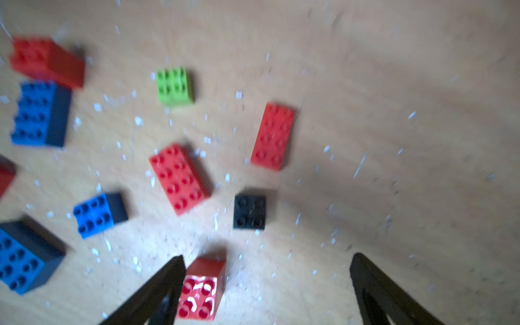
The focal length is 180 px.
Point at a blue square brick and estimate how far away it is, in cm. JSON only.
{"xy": [100, 212], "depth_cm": 17.2}
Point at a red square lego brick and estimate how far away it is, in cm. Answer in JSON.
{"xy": [179, 179], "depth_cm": 17.9}
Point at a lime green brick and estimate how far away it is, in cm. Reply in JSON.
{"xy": [174, 80], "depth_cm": 19.1}
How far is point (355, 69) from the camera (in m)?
0.220
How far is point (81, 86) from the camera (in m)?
0.204
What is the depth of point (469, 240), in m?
0.200
